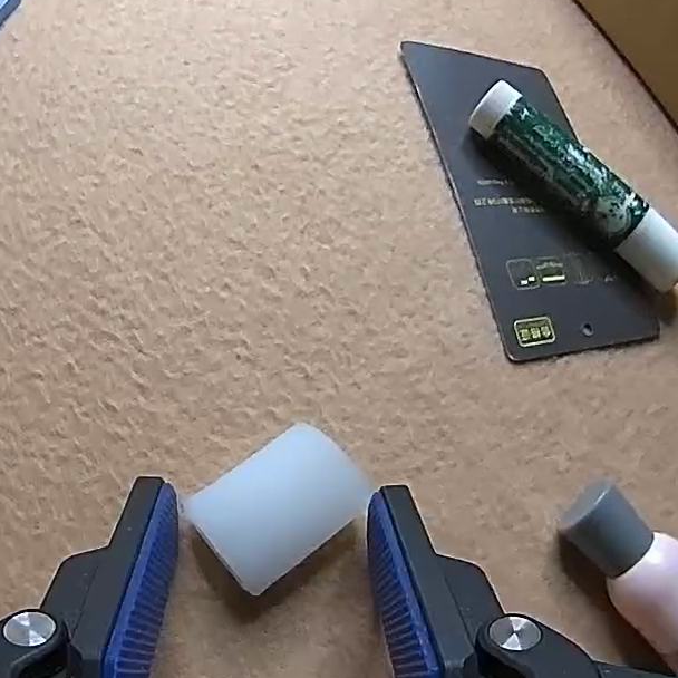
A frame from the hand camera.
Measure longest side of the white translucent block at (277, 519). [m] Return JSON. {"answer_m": 0.031}
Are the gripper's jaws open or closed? Open
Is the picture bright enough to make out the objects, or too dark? Bright enough
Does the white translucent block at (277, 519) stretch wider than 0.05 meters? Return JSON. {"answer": false}
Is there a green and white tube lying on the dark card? Yes, a green and white tube is lying on the dark card.
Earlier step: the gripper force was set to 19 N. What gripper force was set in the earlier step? 19 N
